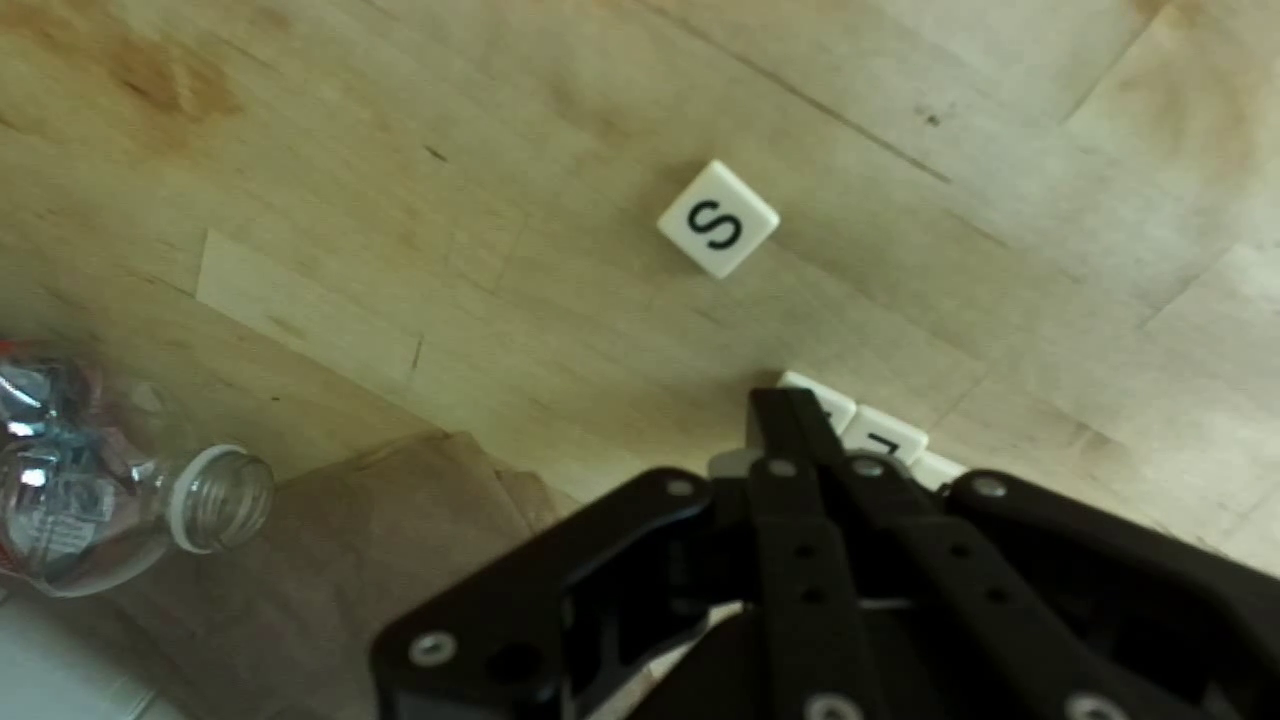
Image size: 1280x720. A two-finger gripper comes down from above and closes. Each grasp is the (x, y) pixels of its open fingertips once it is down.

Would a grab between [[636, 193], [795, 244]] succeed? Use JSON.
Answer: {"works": true}

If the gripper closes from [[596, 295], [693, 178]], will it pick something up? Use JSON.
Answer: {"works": false, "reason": "finger_hits_object"}

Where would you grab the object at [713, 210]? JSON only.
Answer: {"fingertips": [[645, 147], [788, 280]]}

